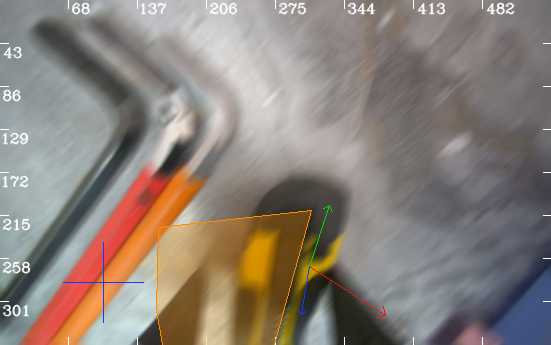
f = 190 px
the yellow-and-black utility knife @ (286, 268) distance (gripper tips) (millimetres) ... 22
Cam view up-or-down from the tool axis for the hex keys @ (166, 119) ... up
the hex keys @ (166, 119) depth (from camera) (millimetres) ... 72
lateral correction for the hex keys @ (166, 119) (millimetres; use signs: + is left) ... 35
